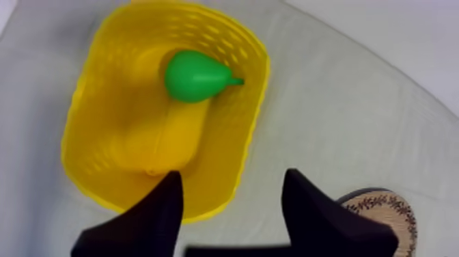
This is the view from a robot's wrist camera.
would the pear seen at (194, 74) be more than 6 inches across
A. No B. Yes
A.
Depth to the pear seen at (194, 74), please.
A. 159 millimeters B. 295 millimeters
B.
